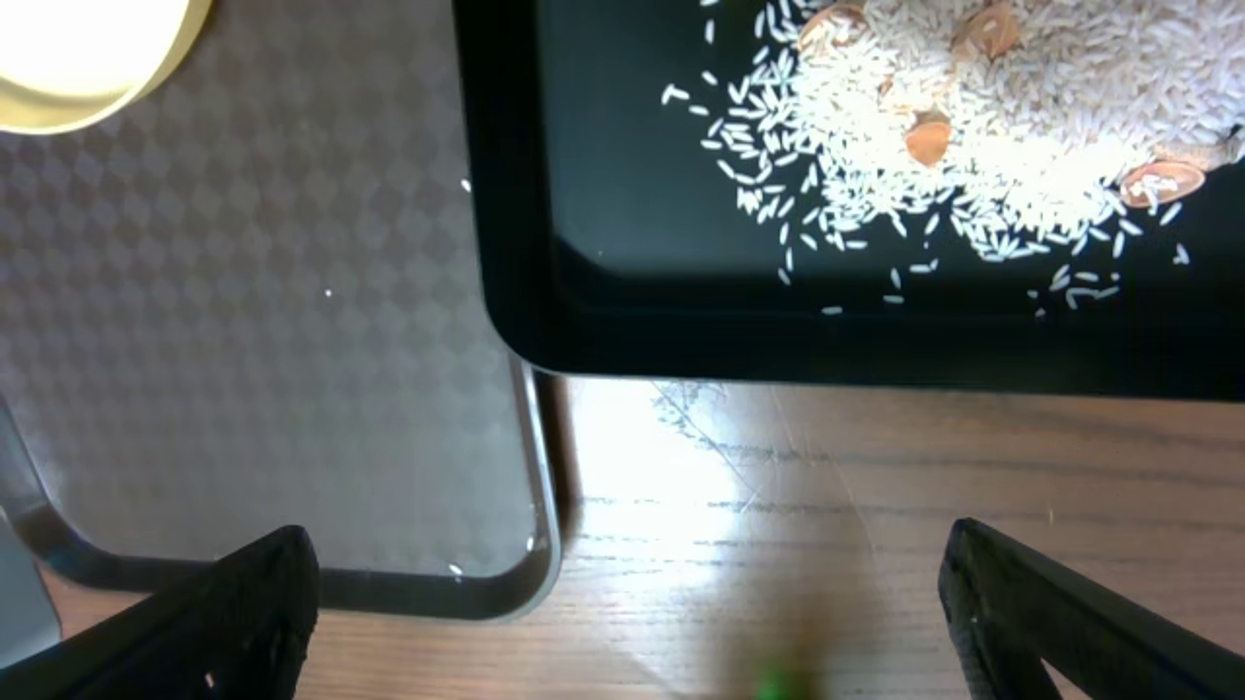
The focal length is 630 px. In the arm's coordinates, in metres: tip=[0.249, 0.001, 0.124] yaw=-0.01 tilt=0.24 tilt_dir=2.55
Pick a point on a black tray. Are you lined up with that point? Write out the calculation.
Black tray: at (633, 290)
Where the gripper would land: (690, 352)
Error right in the picture ≈ -0.023 m
Error up in the picture ≈ 0.015 m
Picture right, in the arm's axes = (cos(yaw), sin(yaw)) = (cos(-0.01), sin(-0.01)) = (1.000, -0.010)
Picture up, in the arm's axes = (-sin(yaw), cos(yaw)) = (0.010, 1.000)
Move = error right · picture right + error up · picture up = -0.023 · (1.000, -0.010) + 0.015 · (0.010, 1.000) = (-0.023, 0.015) m
New position = tip + move = (0.249, 0.001) + (-0.023, 0.015) = (0.226, 0.016) m
Distance to move = √((-0.023)² + 0.015²) = 0.027 m
Lined up (within 0.02 m)? 0.027 ≥ 0.02, so no
